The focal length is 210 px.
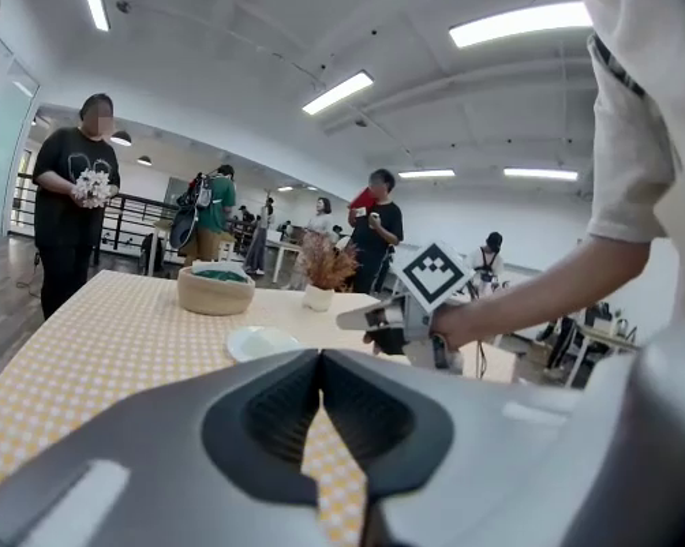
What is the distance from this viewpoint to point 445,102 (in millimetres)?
2387

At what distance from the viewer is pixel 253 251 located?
128.30 inches

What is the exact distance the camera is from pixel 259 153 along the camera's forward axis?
10.099ft

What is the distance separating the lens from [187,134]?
219.8 cm

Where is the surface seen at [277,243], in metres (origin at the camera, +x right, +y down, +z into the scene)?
(-1.232, -0.564, 3.761)

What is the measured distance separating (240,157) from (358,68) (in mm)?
2380

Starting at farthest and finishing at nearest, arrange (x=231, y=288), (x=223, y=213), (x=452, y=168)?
(x=452, y=168), (x=223, y=213), (x=231, y=288)

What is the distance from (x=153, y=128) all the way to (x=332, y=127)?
3.217m

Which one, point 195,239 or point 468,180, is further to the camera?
point 468,180

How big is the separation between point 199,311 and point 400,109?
3.559 m

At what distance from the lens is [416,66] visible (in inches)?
74.37

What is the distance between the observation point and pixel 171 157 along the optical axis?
3.160m

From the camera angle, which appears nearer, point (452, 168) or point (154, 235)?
point (154, 235)

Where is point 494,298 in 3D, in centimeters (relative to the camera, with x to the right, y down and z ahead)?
(18.7, 3.4, 23.1)

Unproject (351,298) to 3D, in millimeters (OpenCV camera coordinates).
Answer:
(46, 125, 1053)

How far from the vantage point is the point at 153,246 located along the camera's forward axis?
5.543 ft

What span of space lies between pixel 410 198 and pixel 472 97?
3169 mm

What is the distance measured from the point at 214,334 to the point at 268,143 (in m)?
3.831

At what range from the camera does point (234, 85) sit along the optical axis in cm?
226.3

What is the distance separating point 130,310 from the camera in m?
0.301

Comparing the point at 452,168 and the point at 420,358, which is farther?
the point at 452,168

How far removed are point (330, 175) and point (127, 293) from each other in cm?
448.4

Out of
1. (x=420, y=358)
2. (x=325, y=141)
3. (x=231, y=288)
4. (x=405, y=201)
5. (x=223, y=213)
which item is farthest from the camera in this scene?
(x=405, y=201)
